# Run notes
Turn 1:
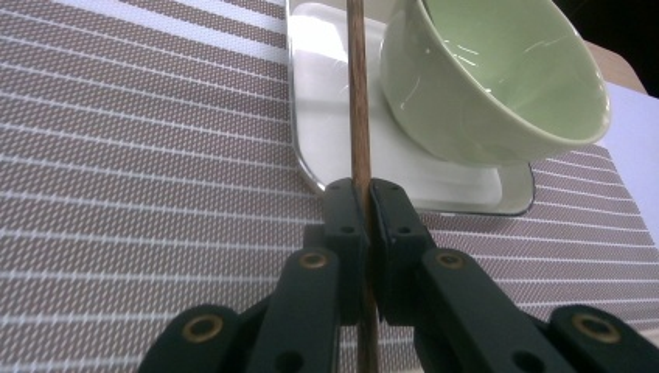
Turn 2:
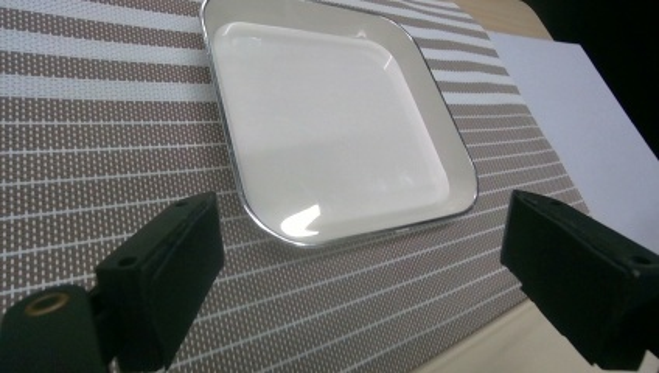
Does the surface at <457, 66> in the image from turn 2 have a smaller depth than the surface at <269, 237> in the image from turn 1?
no
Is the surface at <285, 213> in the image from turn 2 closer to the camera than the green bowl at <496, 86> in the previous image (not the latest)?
yes
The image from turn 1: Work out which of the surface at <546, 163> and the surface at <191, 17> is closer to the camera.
the surface at <191, 17>
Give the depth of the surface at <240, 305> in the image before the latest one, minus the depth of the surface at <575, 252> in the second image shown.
5 cm
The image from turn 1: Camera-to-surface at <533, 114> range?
20 cm
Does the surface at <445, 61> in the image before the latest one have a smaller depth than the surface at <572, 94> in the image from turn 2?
yes
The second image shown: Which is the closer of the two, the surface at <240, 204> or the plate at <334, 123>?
the surface at <240, 204>
